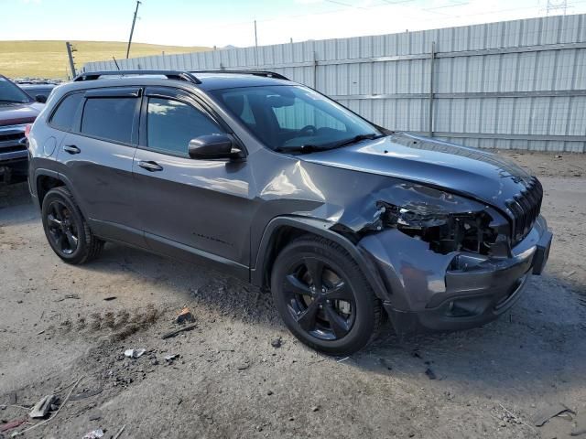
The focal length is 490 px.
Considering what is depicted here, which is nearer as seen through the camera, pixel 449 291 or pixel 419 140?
pixel 449 291

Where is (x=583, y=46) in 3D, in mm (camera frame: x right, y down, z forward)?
(5645, -3369, 9430)

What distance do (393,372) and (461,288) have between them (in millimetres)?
725

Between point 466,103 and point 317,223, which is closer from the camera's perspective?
point 317,223

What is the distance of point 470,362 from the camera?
304 centimetres

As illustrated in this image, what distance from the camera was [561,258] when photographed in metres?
4.56

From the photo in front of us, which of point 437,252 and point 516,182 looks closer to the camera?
point 437,252

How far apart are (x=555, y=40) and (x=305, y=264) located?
927 cm

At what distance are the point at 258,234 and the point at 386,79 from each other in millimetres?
9767

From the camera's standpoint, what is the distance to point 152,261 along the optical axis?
16.4 ft

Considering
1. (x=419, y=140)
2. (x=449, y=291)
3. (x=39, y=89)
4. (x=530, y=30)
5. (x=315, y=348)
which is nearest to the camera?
(x=449, y=291)

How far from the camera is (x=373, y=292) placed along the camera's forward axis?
2.82m

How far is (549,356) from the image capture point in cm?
306

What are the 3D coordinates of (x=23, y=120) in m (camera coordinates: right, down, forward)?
(-4.29, -1.58, 7.73)

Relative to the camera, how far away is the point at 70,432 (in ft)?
8.40

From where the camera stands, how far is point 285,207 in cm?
304

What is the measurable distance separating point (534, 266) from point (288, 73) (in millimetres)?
11492

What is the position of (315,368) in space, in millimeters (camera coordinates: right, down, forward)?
(141, 934, 3049)

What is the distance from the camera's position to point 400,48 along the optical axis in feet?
37.7

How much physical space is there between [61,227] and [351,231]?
134 inches

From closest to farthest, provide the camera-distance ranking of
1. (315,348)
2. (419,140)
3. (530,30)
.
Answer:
(315,348) → (419,140) → (530,30)

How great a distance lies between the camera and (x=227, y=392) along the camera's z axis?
2852mm

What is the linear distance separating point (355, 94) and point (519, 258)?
10.4 meters
